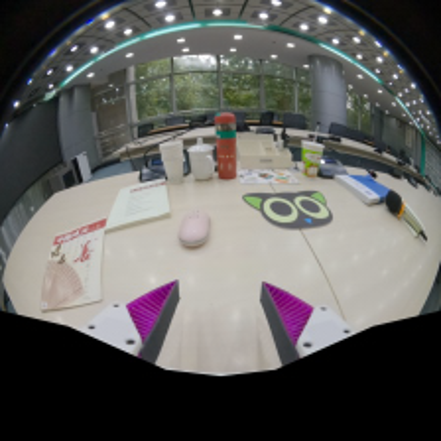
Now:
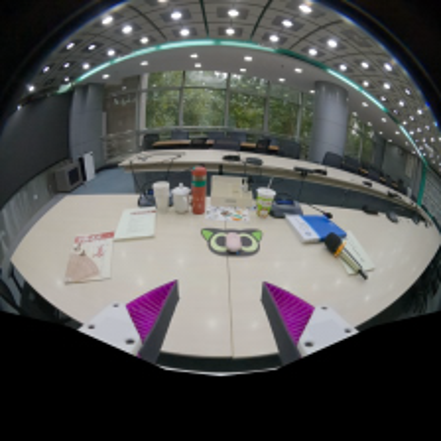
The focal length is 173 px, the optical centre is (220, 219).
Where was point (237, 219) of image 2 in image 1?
[283, 181]
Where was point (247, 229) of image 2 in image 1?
[303, 191]
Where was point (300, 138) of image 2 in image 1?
[300, 113]
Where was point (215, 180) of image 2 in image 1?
[239, 138]
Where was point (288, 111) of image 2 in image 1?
[282, 89]
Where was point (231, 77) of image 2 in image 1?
[220, 61]
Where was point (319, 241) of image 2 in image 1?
[380, 201]
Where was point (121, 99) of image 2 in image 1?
[109, 98]
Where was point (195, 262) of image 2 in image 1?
[255, 246]
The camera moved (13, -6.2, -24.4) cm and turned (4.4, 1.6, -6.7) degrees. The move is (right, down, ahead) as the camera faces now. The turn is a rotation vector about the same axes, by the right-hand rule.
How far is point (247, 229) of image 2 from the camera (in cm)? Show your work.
Match in image 1: (303, 191)
Lens distortion: too large to triangulate
Depth by eye ≈ 74.2 cm
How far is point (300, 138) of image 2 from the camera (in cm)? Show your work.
Match in image 1: (300, 113)
Lens distortion: too large to triangulate
Depth by eye ≈ 513.0 cm
